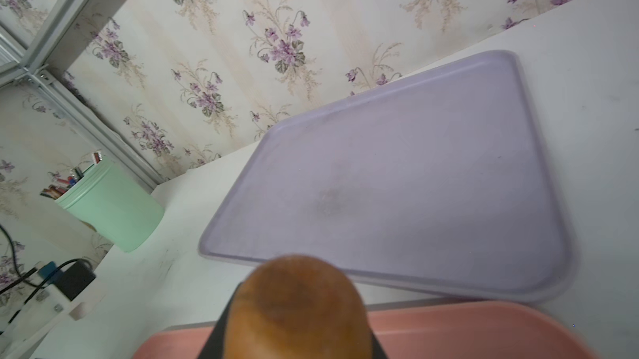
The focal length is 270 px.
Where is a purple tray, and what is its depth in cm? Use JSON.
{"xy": [399, 183], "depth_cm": 26.3}
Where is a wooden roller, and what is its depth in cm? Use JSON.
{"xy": [298, 333], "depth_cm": 5.8}
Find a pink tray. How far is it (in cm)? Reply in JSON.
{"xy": [483, 341], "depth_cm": 15.0}
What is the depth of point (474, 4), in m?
0.369
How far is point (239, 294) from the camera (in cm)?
7.0
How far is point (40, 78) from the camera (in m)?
0.605
